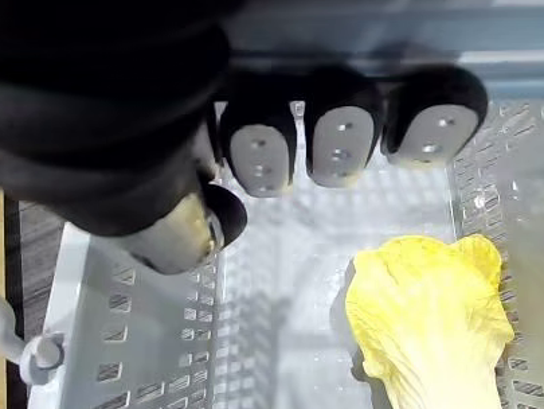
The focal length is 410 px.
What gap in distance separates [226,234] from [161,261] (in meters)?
0.02

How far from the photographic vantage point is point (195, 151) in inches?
2.77

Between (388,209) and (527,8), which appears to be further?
(388,209)

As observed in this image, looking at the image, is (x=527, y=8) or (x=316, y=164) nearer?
(x=527, y=8)

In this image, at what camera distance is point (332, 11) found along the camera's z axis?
6.8 cm

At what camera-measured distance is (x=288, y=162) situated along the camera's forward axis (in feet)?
0.30

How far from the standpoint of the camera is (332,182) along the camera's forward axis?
0.10 meters

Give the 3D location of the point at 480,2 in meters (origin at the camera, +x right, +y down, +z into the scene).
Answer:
(0.034, -0.033, 0.066)

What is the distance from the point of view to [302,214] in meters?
0.35

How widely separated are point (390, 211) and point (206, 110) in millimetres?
298

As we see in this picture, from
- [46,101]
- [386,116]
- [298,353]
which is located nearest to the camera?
[46,101]

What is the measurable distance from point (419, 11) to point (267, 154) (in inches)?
1.55

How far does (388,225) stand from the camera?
1.113ft

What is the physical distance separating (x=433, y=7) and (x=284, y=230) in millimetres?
285

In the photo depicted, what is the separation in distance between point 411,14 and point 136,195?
0.05 meters

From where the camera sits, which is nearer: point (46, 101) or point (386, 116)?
point (46, 101)

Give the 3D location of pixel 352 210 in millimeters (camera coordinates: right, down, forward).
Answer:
(69, 5, 348)

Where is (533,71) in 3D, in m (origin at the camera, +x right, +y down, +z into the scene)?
(0.053, -0.027, 0.084)

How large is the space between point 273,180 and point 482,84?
0.160 feet

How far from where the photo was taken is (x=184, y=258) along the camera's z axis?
0.09 metres

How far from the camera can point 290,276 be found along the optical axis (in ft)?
1.09

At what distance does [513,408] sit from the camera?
0.26 metres

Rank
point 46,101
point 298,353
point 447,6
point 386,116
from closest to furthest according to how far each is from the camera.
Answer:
1. point 46,101
2. point 447,6
3. point 386,116
4. point 298,353
